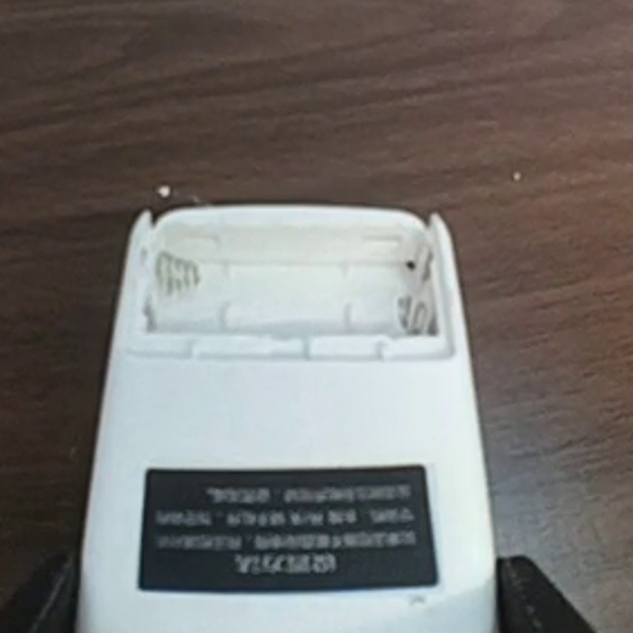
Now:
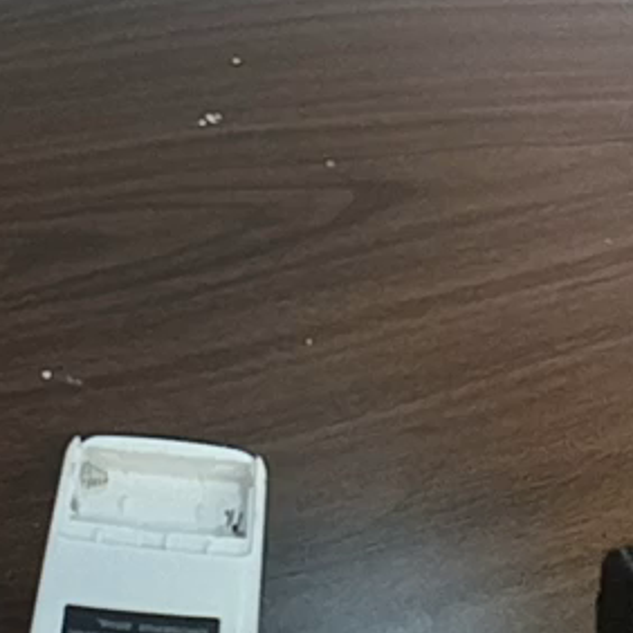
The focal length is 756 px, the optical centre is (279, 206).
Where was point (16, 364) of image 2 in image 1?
[124, 176]
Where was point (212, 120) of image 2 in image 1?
out of view
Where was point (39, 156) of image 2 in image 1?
out of view
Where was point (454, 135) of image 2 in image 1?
out of view
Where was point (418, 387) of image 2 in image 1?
out of view
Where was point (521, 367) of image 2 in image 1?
out of view
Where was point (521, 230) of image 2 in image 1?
out of view
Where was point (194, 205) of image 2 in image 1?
out of view
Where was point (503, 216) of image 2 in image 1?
out of view
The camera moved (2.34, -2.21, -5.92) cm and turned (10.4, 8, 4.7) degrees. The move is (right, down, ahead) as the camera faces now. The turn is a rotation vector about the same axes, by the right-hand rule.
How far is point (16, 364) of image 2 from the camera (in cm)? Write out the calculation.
Match in image 1: (124, 176)
Lens distortion: too large to triangulate
Estimated depth ≈ 22.5 cm
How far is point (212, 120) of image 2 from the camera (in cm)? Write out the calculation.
Match in image 1: out of view, so can't triangulate
Estimated depth ≈ 32.3 cm
